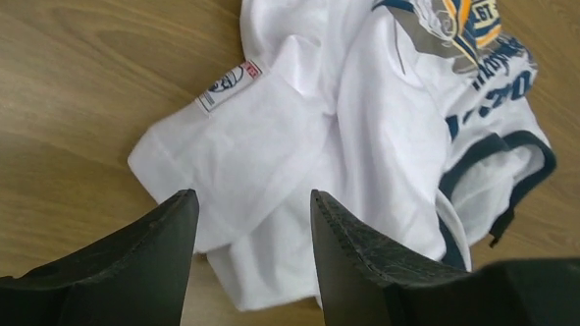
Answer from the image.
How much approach distance remains between the fingertips and the fabric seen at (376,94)? (in cm) Format: JSON -> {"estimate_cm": 8.2}
Need the left-right offset of the fabric wrt the fingertips. (in cm) Format: JSON Positive means right. -> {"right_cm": 6.7}
